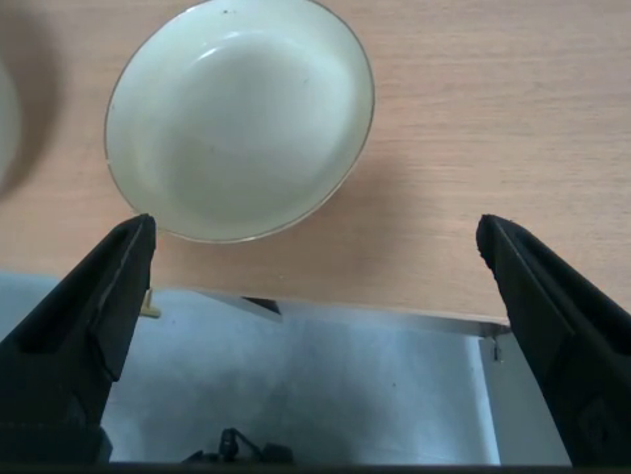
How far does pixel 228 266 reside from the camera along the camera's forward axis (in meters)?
0.232

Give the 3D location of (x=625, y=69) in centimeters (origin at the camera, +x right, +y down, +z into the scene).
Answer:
(16.8, -9.1, 24.2)

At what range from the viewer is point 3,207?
0.883 ft

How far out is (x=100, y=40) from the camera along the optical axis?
311 millimetres

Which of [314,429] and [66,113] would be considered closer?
[66,113]

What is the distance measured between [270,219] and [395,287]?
0.251ft

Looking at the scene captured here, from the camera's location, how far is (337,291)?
220 mm

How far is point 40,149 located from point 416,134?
24.7 centimetres

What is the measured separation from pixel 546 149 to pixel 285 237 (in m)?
0.145

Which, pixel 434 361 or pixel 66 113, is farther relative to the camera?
pixel 434 361

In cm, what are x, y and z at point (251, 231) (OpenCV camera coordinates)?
(-3.5, -0.3, 23.5)

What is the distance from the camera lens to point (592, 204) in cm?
21.9

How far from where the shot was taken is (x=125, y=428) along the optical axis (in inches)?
39.05

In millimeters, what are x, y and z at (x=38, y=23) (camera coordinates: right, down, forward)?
(-222, -172, 328)

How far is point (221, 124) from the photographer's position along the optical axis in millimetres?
266

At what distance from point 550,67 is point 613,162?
0.065 meters

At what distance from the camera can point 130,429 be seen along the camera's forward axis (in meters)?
0.990

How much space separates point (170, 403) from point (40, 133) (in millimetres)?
852

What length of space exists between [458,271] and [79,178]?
0.772ft

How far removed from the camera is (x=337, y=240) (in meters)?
0.230
